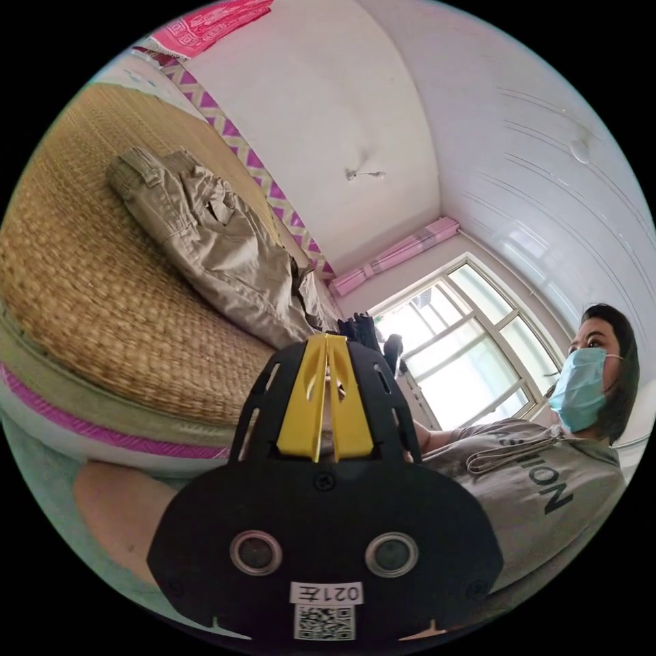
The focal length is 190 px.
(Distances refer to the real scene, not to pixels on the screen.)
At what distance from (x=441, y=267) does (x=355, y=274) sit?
169.4 cm

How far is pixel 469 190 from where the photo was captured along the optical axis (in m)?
2.29

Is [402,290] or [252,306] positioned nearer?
[252,306]

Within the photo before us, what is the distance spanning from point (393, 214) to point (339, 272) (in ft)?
5.37

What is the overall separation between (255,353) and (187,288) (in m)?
0.17

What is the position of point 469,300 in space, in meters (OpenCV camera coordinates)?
(2.556, -0.627, 2.940)

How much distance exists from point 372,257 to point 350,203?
1347 millimetres

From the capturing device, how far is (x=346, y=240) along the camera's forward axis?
3407 mm

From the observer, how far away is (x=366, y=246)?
3656mm

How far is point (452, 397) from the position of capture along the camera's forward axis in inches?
101.95

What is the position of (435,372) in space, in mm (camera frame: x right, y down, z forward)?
(1733, 614, 2847)

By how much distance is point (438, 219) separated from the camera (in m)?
3.50

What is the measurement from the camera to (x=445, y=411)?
2546 millimetres

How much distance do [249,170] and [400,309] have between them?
3.40 meters

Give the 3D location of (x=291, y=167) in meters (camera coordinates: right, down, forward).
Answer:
(-0.548, -2.360, 2.080)

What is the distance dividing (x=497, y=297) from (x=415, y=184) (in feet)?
8.58

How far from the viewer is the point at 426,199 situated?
304.0 centimetres

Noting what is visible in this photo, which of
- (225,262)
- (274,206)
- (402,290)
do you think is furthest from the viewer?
(402,290)

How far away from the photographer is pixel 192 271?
0.24m

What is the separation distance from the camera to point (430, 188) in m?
2.87

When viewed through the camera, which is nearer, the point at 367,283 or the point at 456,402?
the point at 456,402

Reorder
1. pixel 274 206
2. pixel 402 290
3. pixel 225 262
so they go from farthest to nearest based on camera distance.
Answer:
pixel 402 290, pixel 274 206, pixel 225 262

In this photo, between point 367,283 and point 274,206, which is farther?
point 367,283
